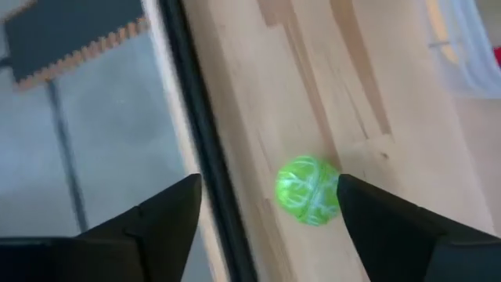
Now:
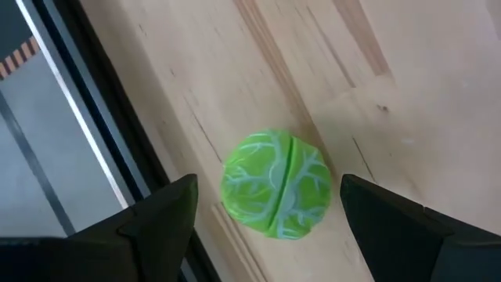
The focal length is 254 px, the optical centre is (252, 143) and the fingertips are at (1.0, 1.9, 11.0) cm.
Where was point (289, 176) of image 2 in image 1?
[319, 183]
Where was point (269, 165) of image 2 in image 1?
[310, 175]
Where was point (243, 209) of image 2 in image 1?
[290, 198]
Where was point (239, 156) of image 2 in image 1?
[293, 167]
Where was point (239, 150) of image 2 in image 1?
[293, 164]
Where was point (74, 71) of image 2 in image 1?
[187, 93]
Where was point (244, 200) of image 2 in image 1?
[291, 193]
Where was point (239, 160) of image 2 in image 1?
[292, 170]
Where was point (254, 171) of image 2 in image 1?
[300, 177]
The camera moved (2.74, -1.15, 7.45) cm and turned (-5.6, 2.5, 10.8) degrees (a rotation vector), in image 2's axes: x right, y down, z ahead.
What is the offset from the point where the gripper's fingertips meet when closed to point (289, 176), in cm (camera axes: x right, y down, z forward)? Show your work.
Match in image 1: (319, 183)
Lens distortion: small
With the camera's turn undone = (319, 183) rotated by (5.6, -2.5, -10.8) degrees = (311, 146)
Disparity in y = 146 − 176 = -30 px
Pixels from centre = 146 − 143 = 3 px
Depth = (focal length × move down − pixels from centre × move ahead) ÷ disparity = (254 × (-1.15) − 3 × 7.45) ÷ (-30) = (-292.1 − 22.35) ÷ (-30) = -314.45 ÷ (-30) = 10.5 cm
Right of the camera = (x − centre x) × depth ÷ focal length = (289 − 252) × 10.5 ÷ 254 = 1.5 cm
Down from the camera = (y − centre y) × depth ÷ focal length = (176 − 143) × 10.5 ÷ 254 = 1.4 cm
From the fingertips = (right, down, depth) − fingertips = (1.5, 1.4, 10.5) − (1.0, 1.9, 11.0) = (0.5, -0.5, -0.5) cm
Is that point where the fingertips would close? yes
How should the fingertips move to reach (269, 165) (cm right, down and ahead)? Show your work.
Match in image 1: (310, 175)
Lens distortion: small
With the camera's turn undone = (310, 175) rotated by (5.6, -2.5, -10.8) degrees = (301, 140)
Disparity in x = 301 − 269 = 32 px
Pixels from centre = 301 − 252 = 49 px
Depth = (focal length × move right − pixels from centre × move ahead) ÷ disparity = (254 × 2.74 − 49 × 7.45) ÷ 32 = (695.96 − 365.05) ÷ 32 = 330.91 ÷ 32 = 10.3 cm
Right of the camera = (x − centre x) × depth ÷ focal length = (269 − 252) × 10.3 ÷ 254 = 0.7 cm
Down from the camera = (y − centre y) × depth ÷ focal length = (165 − 143) × 10.3 ÷ 254 = 0.9 cm
From the fingertips = (right, down, depth) − fingertips = (0.7, 0.9, 10.3) − (1.0, 1.9, 11.0) = (-0.3, -1.0, -0.7) cm
Is that point where the fingertips would close? maybe
